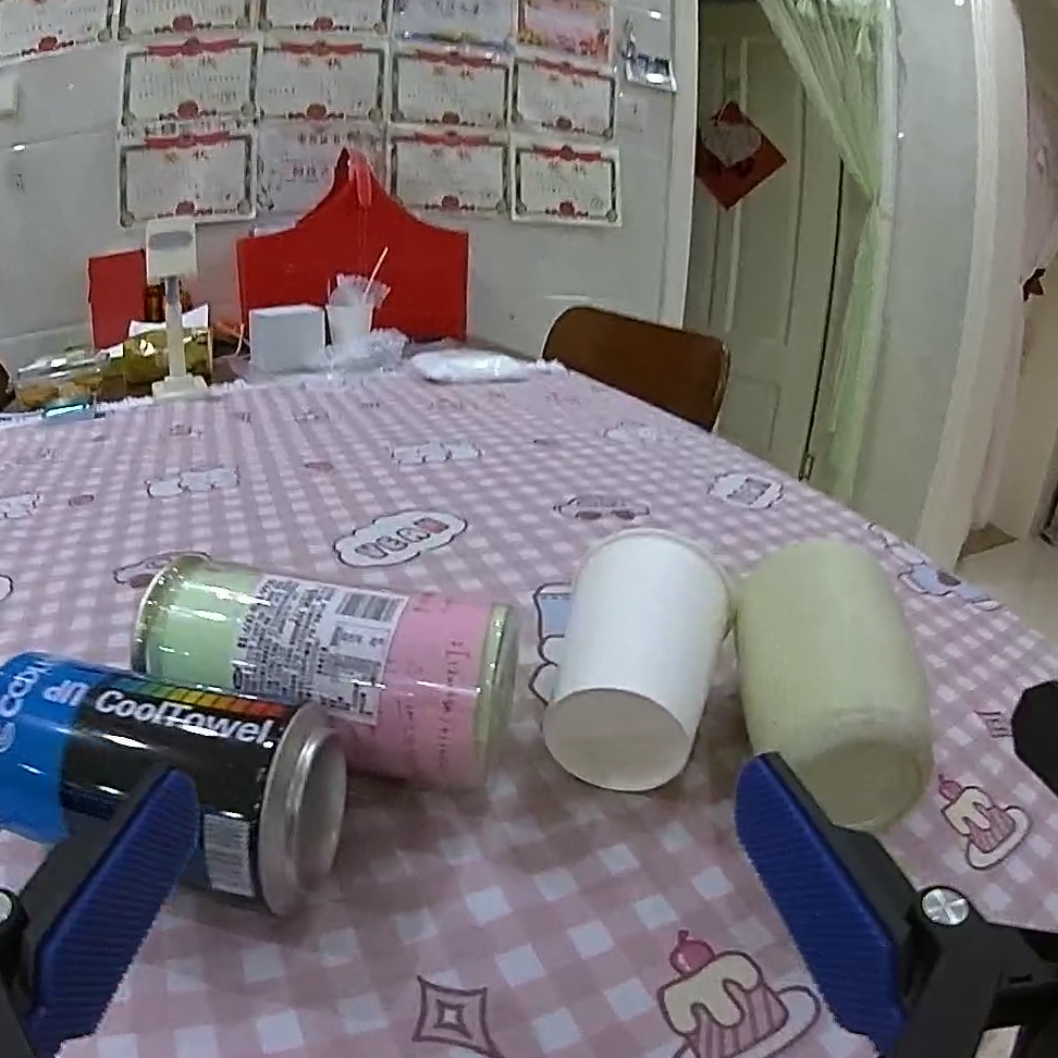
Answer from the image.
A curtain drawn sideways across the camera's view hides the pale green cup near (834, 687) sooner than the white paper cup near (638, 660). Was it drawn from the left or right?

right

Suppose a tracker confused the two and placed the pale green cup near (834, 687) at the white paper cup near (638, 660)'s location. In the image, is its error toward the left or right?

left

